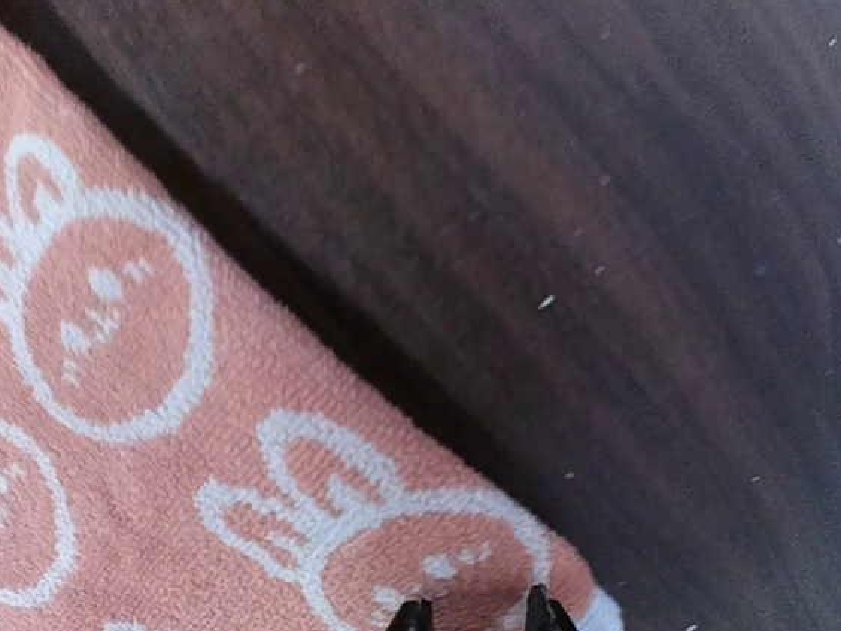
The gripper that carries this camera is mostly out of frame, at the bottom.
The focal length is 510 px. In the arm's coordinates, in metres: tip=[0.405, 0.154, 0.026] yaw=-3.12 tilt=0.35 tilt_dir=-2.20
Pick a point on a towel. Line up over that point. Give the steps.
Towel: pixel (219, 515)
Going straight down, the gripper lands at: (473, 600)
Offset right in the image ≈ -0.052 m
Offset up in the image ≈ 0.023 m
Image right, in the arm's axes = (cos(yaw), sin(yaw)) = (cos(-3.12), sin(-3.12)) = (-1.000, -0.022)
Image up, in the arm's axes = (-sin(yaw), cos(yaw)) = (0.022, -1.000)
Move = offset right × image right + offset up × image up = -0.052 × (-1.000, -0.022) + 0.023 × (0.022, -1.000) = (0.053, -0.022) m
New position = tip + move = (0.405, 0.154) + (0.053, -0.022) = (0.458, 0.132) m
Length of the move = √(0.053² + (-0.022)²) = 0.057 m
Lined up before the move (within 0.02 m)? 0.057 ≥ 0.02, so no
